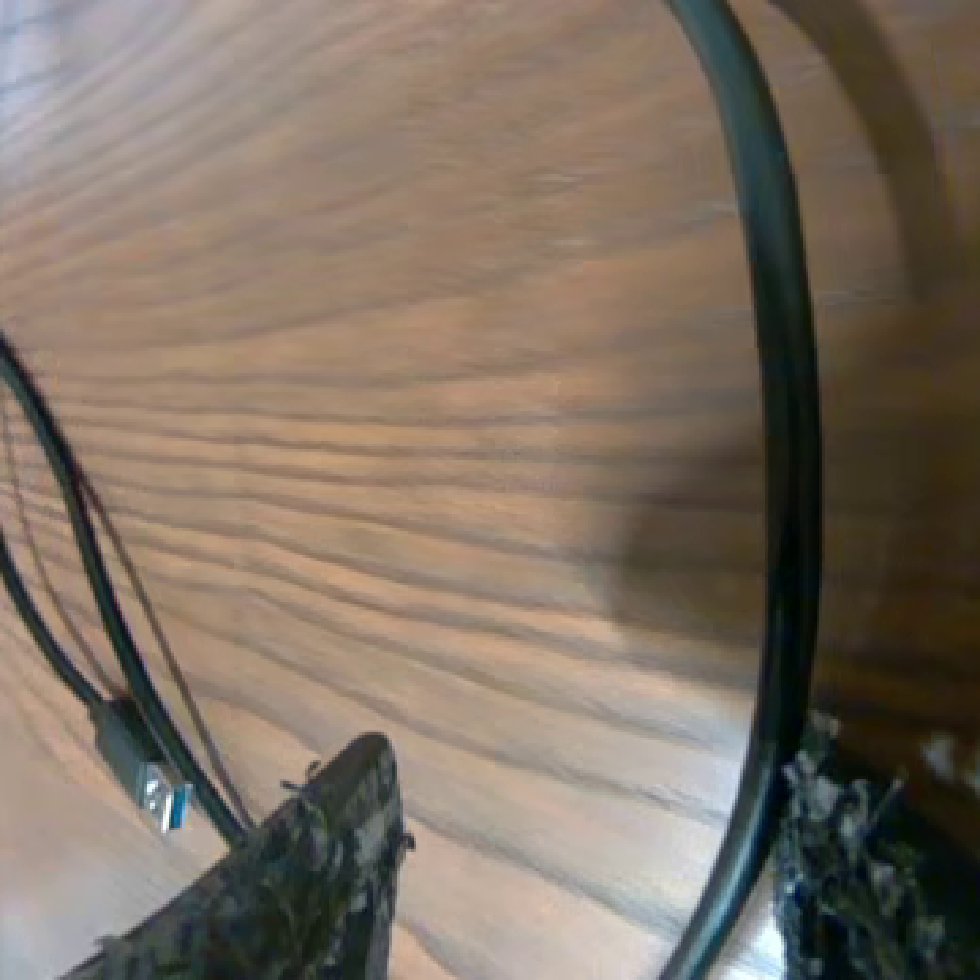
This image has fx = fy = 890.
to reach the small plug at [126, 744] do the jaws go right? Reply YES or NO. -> NO
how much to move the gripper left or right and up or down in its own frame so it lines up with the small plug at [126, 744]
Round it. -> It's 5in left and 3in down.
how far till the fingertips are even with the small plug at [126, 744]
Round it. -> The small plug at [126, 744]: 4in.
